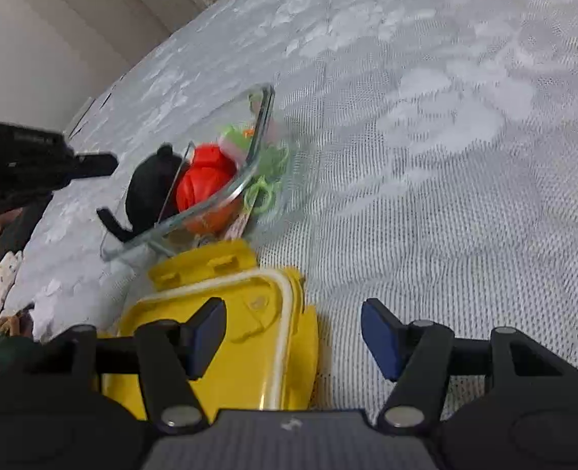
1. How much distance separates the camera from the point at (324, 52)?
39.7cm.
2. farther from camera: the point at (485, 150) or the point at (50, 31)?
The point at (50, 31).
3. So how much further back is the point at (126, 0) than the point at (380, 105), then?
152.8cm.
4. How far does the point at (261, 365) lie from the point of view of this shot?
21.1cm.
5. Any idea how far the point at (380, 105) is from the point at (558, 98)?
14.0cm.
